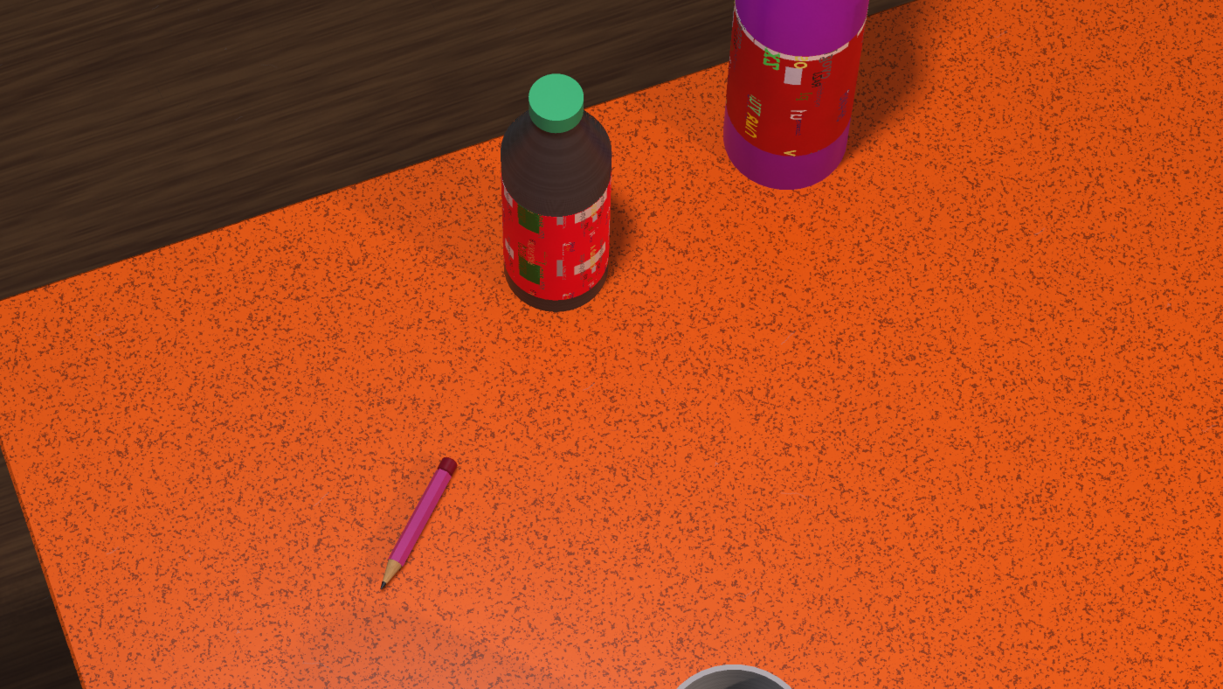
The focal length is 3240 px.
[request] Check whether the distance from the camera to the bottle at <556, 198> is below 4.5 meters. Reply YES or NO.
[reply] YES.
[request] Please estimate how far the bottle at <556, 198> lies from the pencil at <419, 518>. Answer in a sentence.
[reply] I get 0.20 meters.
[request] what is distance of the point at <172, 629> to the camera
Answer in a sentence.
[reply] Its depth is about 1.82 meters.
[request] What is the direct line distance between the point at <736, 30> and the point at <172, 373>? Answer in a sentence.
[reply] I'd say 0.39 meters.
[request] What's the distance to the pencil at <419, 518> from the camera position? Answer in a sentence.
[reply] I'd estimate 1.85 meters.
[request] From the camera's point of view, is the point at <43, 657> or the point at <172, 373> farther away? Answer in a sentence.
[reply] It would be the point at <43, 657>.
